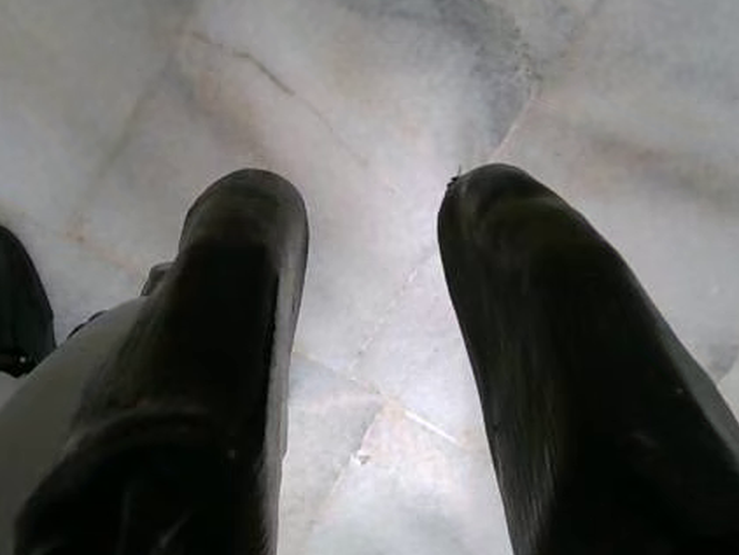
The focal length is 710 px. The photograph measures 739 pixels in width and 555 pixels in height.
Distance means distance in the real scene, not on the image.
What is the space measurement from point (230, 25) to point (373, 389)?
0.353m

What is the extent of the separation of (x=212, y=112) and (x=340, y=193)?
132mm

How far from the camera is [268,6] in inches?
23.80

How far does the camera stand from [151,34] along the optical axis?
1.959ft

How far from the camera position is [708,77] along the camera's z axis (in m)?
0.655

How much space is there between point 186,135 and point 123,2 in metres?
0.120

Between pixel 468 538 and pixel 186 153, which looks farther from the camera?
pixel 468 538

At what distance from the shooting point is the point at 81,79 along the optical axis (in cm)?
59.6

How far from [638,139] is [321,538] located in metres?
0.490

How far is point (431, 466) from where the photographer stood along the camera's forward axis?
689 millimetres

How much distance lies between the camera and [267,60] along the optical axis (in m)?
0.612

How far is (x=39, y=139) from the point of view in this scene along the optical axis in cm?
60.0

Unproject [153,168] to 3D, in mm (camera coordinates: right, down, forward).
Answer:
(-191, -96, 616)

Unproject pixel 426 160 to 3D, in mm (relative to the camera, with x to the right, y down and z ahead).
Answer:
(51, -106, 639)

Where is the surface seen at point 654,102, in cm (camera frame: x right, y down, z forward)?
(26.2, -16.2, 65.2)

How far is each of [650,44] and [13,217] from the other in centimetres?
59.1

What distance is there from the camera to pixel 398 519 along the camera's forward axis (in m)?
0.695

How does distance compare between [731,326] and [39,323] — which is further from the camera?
[731,326]

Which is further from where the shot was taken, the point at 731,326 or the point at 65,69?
the point at 731,326

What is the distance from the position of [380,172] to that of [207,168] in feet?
0.507

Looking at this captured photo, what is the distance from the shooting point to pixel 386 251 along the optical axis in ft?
2.132
